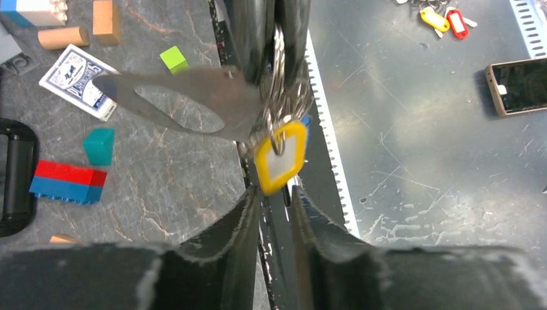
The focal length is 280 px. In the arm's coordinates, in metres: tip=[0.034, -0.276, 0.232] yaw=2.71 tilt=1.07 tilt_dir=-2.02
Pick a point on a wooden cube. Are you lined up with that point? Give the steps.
Wooden cube: pixel (107, 16)
Going straight down, the gripper lands at: (274, 190)
Error right in the picture ≈ -0.215 m
Error up in the picture ≈ 0.240 m
Picture right, in the arm's axes = (cos(yaw), sin(yaw)) = (cos(2.71), sin(2.71)) = (-0.908, 0.418)
Picture up, in the arm's axes = (-sin(yaw), cos(yaw)) = (-0.418, -0.908)
Move = error right * picture right + error up * picture up = -0.215 * (-0.908, 0.418) + 0.240 * (-0.418, -0.908) = (0.095, -0.308) m
New position = tip + move = (0.034, -0.276) + (0.095, -0.308) = (0.129, -0.584) m
Length of the move = sqrt(0.095^2 + (-0.308)^2) = 0.322 m
Lined up (within 0.02 m)? 0.322 >= 0.02, so no
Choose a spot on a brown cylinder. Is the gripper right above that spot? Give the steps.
Brown cylinder: pixel (55, 39)
Going straight down, the gripper lands at: (274, 190)
Error right in the picture ≈ -0.278 m
Error up in the picture ≈ 0.208 m
Picture right, in the arm's axes = (cos(yaw), sin(yaw)) = (cos(2.71), sin(2.71)) = (-0.908, 0.418)
Picture up, in the arm's axes = (-sin(yaw), cos(yaw)) = (-0.418, -0.908)
Move = error right * picture right + error up * picture up = -0.278 * (-0.908, 0.418) + 0.208 * (-0.418, -0.908) = (0.165, -0.305) m
New position = tip + move = (0.034, -0.276) + (0.165, -0.305) = (0.199, -0.581) m
Length of the move = sqrt(0.165^2 + (-0.305)^2) = 0.347 m
Lined up (within 0.02 m)? 0.347 >= 0.02, so no
